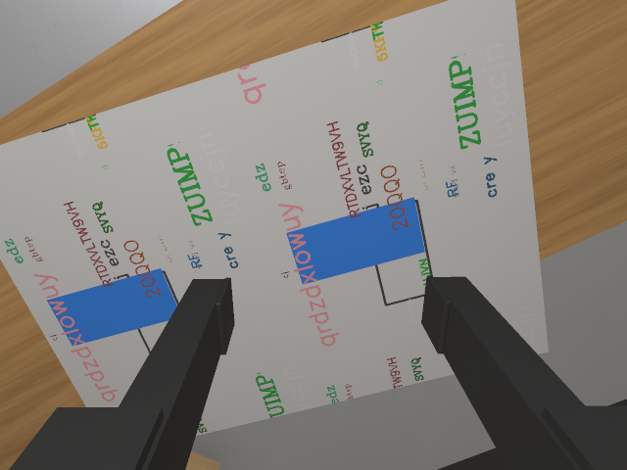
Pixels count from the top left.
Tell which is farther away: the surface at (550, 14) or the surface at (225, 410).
The more distant is the surface at (225, 410).

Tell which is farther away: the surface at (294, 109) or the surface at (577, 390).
The more distant is the surface at (577, 390).

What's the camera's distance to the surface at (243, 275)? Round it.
Roughly 9 in.

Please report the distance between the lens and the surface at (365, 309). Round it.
Around 9 in.

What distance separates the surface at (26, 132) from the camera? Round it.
Around 7 in.

